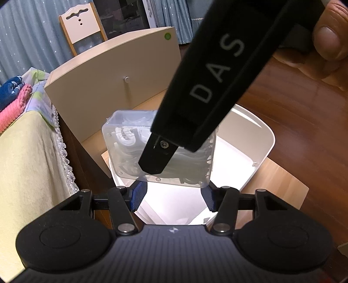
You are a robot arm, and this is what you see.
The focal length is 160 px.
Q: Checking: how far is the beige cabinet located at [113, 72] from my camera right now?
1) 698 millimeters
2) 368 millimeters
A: 2
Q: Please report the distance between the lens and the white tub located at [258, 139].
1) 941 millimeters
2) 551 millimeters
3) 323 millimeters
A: 3
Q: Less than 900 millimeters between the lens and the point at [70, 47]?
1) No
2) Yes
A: 1
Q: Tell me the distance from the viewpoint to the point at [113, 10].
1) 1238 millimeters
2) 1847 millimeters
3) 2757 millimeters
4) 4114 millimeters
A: 2
